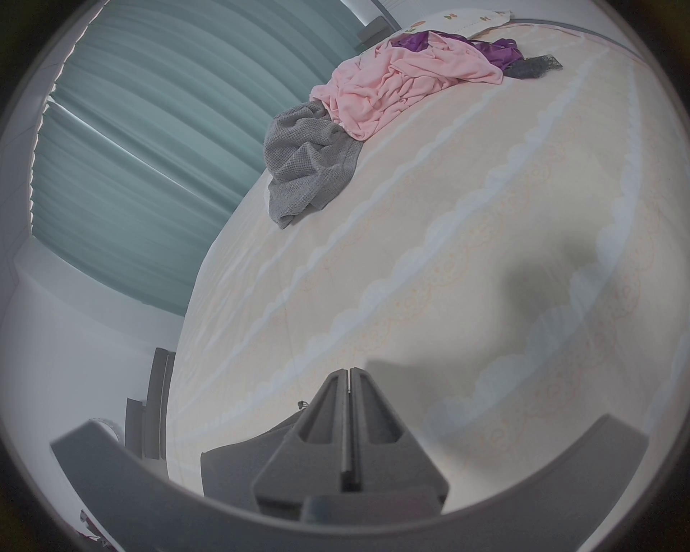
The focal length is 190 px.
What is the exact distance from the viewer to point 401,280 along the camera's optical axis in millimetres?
109

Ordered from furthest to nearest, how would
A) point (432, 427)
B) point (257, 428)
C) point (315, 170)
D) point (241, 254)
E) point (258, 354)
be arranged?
point (241, 254) > point (315, 170) > point (258, 354) > point (257, 428) > point (432, 427)

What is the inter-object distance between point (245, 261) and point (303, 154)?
8.97 inches

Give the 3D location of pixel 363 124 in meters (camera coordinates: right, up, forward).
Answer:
(0.026, 0.217, 0.221)

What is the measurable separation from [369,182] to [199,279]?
1.122 m

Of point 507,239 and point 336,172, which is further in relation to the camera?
point 336,172

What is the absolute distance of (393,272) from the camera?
114mm

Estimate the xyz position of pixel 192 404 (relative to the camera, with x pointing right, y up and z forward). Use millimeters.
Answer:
(-333, -279, 281)

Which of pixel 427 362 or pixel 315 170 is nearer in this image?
pixel 427 362

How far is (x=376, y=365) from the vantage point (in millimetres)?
97

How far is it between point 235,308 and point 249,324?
0.273 ft

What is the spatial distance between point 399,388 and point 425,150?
0.185m

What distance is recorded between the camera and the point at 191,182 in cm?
103.6

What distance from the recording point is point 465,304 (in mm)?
80

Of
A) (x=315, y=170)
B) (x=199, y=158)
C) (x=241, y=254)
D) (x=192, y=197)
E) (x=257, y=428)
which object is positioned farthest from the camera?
(x=192, y=197)

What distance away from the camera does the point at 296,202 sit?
0.209m

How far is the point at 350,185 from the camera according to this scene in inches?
7.65

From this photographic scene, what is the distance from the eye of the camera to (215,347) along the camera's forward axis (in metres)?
0.277

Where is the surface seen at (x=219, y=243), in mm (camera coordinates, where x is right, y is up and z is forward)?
(-636, 167, 827)

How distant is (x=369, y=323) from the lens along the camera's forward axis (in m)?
0.111

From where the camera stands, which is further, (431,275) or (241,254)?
(241,254)

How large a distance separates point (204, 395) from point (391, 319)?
0.361 metres

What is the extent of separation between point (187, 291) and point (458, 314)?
2.445 metres
